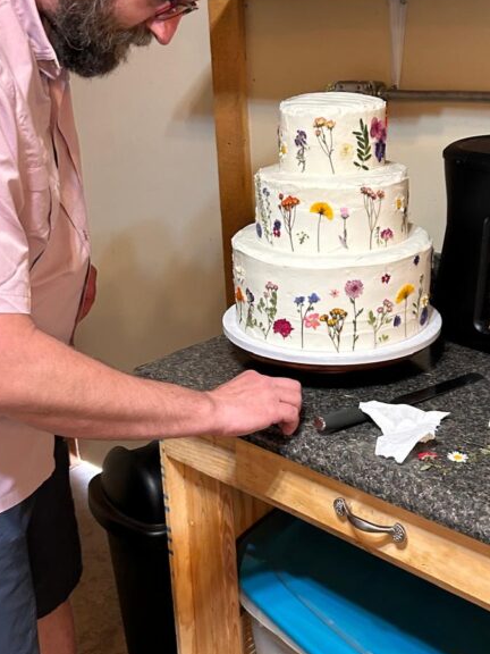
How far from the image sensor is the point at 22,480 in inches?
44.4

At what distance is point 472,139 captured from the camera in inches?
51.4

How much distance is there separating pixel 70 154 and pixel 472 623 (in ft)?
2.86

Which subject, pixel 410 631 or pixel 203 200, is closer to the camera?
pixel 410 631

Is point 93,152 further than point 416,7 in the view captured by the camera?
Yes

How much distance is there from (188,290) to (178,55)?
1.83 ft

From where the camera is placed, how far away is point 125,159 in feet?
7.01

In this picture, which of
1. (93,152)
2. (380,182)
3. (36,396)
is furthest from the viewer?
(93,152)

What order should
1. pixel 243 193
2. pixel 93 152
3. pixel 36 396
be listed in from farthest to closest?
pixel 93 152
pixel 243 193
pixel 36 396

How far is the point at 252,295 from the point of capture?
1.16 m

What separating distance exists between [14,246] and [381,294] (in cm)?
48

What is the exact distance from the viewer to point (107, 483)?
1.53m

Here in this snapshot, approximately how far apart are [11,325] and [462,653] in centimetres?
76

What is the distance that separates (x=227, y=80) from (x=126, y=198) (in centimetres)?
53

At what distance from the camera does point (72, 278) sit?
1160 millimetres

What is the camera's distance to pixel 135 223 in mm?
2191

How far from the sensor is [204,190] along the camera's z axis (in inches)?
78.0

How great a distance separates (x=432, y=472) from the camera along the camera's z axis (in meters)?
0.95

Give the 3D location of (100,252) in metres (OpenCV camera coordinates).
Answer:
(-0.40, -0.20, 2.34)

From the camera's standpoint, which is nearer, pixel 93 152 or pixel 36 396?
pixel 36 396

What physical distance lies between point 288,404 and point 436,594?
434mm

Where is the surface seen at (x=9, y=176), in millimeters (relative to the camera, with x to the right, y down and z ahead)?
(-233, -148, 841)

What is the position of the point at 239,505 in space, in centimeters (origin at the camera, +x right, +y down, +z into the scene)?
(-1, 30, 143)
